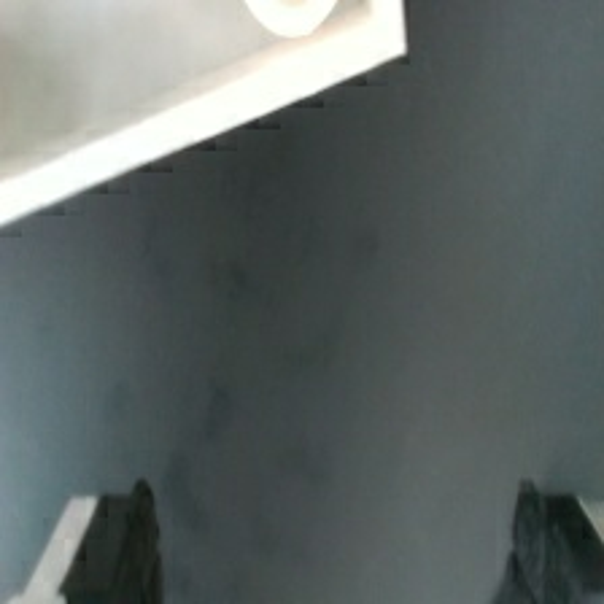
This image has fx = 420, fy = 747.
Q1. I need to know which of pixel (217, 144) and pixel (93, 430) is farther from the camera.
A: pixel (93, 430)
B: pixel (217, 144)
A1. A

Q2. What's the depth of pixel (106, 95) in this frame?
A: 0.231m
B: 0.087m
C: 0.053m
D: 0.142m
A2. D

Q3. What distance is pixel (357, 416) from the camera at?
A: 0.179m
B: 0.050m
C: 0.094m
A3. A

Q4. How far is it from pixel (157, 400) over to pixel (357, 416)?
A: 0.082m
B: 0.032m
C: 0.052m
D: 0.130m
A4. A

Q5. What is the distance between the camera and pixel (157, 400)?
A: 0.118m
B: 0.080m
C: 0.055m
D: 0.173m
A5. D

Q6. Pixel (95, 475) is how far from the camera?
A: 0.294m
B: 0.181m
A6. B

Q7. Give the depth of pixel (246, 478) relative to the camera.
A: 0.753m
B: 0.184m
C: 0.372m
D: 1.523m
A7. B

